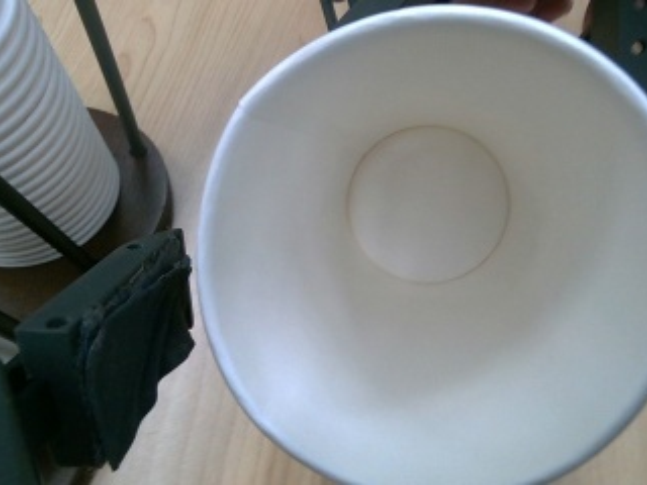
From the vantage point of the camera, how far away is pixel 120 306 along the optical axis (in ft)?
0.224

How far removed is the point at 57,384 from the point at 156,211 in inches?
6.37

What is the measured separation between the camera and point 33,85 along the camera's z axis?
142 mm

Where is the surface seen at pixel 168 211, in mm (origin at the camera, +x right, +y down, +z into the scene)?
(-77, -16, 222)

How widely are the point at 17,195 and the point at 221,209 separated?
0.103m

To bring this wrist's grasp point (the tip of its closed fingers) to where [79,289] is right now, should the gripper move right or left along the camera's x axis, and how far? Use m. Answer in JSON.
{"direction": "left", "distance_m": 0.052}

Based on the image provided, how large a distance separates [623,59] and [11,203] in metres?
0.171

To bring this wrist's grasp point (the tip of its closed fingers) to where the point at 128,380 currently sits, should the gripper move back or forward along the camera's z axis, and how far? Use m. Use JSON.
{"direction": "back", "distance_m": 0.042}

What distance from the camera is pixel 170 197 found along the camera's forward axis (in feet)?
0.738

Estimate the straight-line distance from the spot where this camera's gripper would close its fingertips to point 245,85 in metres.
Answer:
0.191

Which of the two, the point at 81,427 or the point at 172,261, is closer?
the point at 81,427

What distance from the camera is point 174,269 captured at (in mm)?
82

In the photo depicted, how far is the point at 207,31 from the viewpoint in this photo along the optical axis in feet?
0.922

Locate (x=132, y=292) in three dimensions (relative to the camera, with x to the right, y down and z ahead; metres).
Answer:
(-0.031, 0.008, 0.072)

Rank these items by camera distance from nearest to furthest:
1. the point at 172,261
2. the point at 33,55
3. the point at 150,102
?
the point at 172,261 → the point at 33,55 → the point at 150,102

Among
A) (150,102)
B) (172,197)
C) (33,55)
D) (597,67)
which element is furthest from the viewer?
(150,102)

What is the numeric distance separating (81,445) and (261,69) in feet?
0.814

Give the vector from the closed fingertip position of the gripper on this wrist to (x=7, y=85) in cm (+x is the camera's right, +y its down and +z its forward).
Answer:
(-10.8, -4.8, 2.2)

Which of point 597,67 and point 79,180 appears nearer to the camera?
point 597,67

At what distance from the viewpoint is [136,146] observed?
218mm

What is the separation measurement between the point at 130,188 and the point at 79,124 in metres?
0.047

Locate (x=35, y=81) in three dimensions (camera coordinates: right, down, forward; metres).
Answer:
(-0.091, -0.051, 0.142)

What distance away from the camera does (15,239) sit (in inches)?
6.87

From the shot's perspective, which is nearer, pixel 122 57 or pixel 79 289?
pixel 79 289

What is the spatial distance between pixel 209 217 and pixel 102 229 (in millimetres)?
158

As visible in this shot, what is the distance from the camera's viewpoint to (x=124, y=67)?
262 mm

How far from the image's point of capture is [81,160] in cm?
17.7
